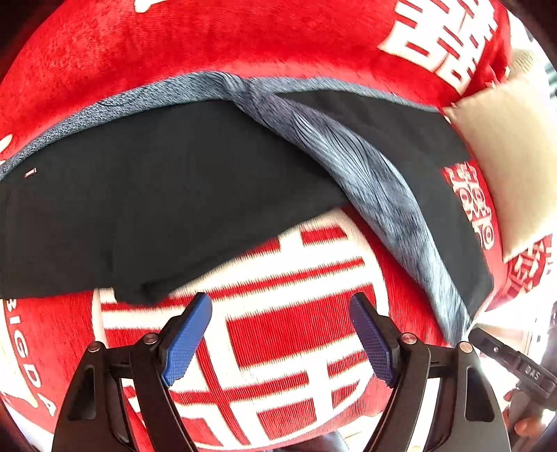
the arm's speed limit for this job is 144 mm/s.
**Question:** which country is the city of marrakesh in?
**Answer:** marrakesh is in morocco.

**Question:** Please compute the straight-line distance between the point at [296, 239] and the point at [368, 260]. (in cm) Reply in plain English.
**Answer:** Going straight from the point at [296, 239] to the point at [368, 260] covers 6.8 centimetres.

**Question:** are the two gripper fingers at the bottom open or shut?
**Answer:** open and spread apart

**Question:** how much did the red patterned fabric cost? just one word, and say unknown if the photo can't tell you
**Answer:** unknown

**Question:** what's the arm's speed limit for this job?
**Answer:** the arm's speed limit is 144 mm/s.

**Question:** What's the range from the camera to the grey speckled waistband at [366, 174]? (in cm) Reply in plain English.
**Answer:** The estimated depth of the grey speckled waistband at [366, 174] from the camera is 16.3 centimetres.

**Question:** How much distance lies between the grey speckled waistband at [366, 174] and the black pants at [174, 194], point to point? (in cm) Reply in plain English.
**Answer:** The 3D distance between the grey speckled waistband at [366, 174] and the black pants at [174, 194] comes to 15.8 centimetres.

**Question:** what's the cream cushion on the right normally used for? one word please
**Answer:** resting

